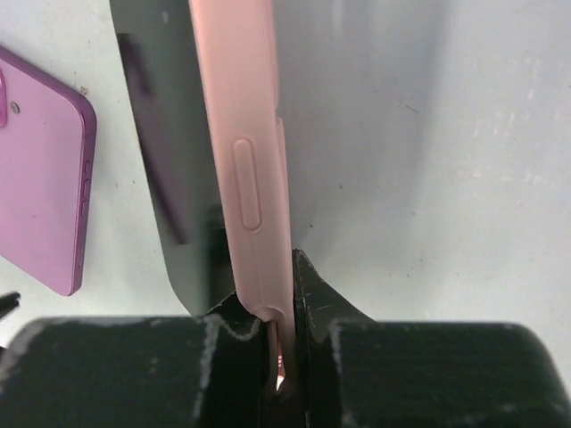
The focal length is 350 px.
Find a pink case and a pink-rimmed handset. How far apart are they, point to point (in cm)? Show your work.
Pink case: pixel (48, 124), depth ≈ 16.9 cm
Pink-rimmed handset: pixel (235, 36), depth ≈ 5.8 cm
Gap across the image ≈ 11.0 cm
Depth gap = 16.9 - 5.8 = 11.1 cm
Distance = √(gap across the image² + depth gap²) = √(11.0² + 11.1²) = 15.6 cm
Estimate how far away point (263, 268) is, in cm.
7.6
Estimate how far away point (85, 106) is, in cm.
16.1
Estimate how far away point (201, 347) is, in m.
0.033
